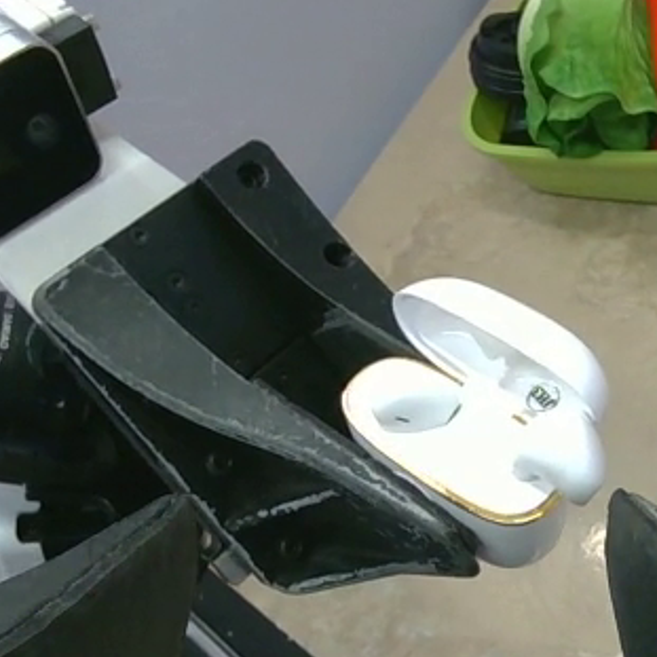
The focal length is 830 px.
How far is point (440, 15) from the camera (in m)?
0.88
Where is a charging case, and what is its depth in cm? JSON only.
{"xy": [508, 366], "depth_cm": 16.9}
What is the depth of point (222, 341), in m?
0.22
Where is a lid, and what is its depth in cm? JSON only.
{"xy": [465, 326], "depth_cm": 16.8}
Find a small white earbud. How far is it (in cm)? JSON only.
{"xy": [427, 408], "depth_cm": 17.1}
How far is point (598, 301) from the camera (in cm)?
61.3
